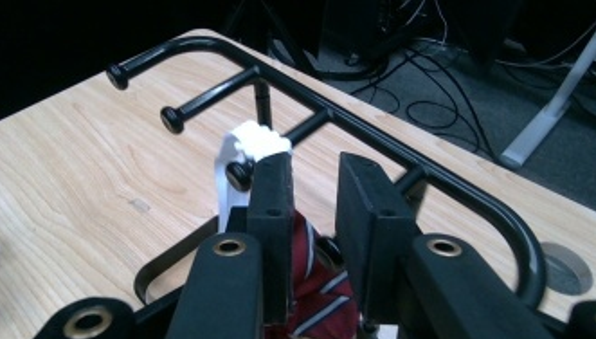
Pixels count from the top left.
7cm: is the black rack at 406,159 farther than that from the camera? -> yes
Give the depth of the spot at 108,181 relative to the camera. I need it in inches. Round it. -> about 15in
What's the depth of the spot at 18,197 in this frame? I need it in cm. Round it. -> about 37cm
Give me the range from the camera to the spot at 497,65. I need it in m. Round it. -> about 1.79m
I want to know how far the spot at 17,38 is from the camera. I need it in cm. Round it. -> about 83cm
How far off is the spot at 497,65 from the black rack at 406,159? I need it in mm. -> about 1914mm
